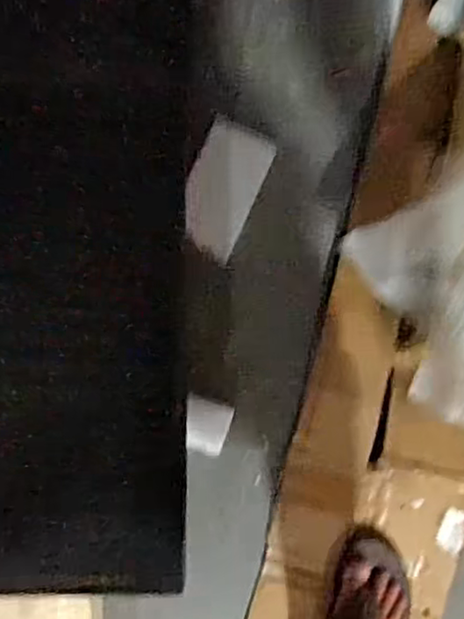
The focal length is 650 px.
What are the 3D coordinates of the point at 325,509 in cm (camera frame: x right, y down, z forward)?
(12.5, 26.8, 88.2)

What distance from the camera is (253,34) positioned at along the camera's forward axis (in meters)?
0.895

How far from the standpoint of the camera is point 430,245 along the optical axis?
79.9cm

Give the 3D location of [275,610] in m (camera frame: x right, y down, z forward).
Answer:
(0.058, 0.400, 0.881)

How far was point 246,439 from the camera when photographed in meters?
0.883

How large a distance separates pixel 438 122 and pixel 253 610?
69.5cm

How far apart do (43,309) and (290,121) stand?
0.422 m

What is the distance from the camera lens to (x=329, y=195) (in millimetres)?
892

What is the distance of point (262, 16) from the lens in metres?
0.895

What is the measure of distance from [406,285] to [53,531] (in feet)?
1.732

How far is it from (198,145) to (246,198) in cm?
9.8

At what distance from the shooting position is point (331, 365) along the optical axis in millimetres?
881

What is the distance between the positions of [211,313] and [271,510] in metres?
0.279

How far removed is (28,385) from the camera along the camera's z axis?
809 millimetres

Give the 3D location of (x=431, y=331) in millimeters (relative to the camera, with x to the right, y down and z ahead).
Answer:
(251, 28, 820)

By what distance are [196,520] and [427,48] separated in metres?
0.712

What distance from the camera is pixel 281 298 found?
0.888m

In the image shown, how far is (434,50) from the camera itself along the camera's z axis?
34.30 inches
